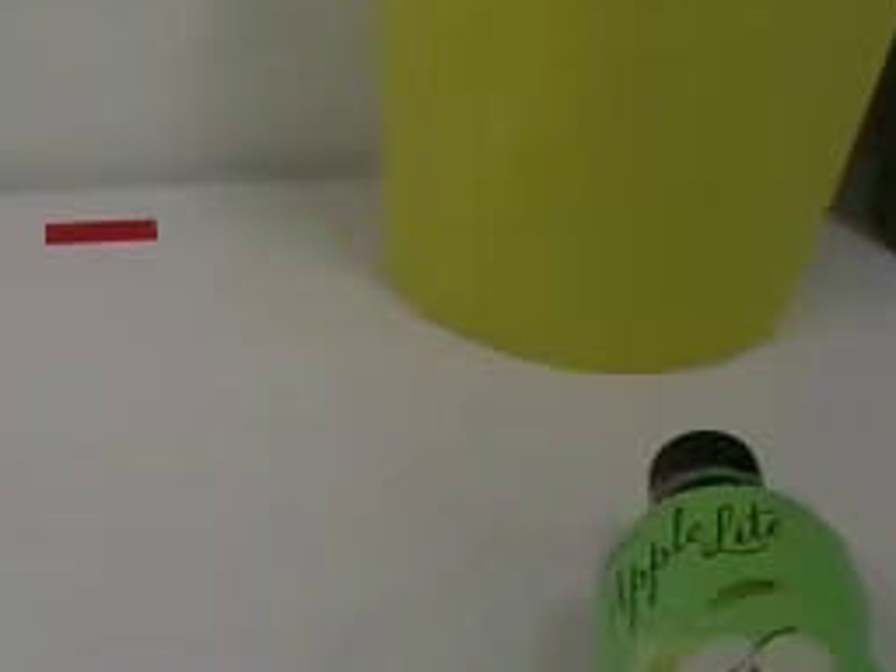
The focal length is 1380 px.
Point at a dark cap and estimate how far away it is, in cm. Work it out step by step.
Position in the image: (691, 456)
Edge pixels: (648, 471), (752, 453)
Span in the image = sqrt((752 - 648)^2 + (471 - 453)^2) = 106 px
Actual span ≈ 2.8 cm
Distance from the camera = focal length * actual span / span in the image = 1380 * 2.8 / 106 = 36.5 cm
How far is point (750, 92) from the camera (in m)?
0.420
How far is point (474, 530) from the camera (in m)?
0.415
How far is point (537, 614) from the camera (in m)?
0.384
